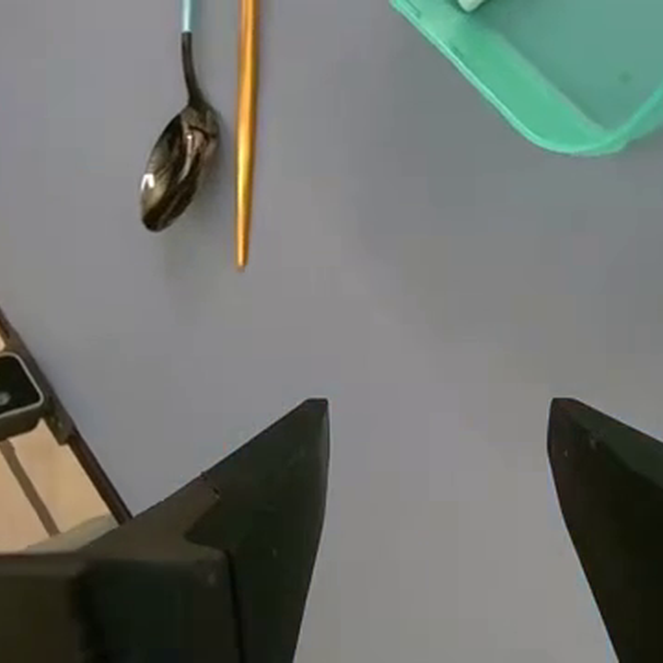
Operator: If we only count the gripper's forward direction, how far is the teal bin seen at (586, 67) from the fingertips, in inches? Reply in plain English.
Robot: The gripper's remaining advance to be level with the teal bin seen at (586, 67) is 4.6 inches.
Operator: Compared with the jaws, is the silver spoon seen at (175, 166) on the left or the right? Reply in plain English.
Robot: Relative to the end effector, the silver spoon seen at (175, 166) falls on the left.
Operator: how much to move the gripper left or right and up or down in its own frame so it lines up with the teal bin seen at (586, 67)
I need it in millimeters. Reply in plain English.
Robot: In gripper coordinates, pointing the fingers straight at the teal bin seen at (586, 67) calls for a shift of 52 millimeters right and 66 millimeters up.
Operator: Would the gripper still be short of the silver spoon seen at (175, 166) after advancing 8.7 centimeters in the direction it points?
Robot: Yes
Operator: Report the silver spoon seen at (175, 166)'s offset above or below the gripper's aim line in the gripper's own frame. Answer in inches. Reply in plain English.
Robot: The TCP, moving up or down in gripper coordinates to center on the silver spoon seen at (175, 166), needs to go 1.1 inches up.
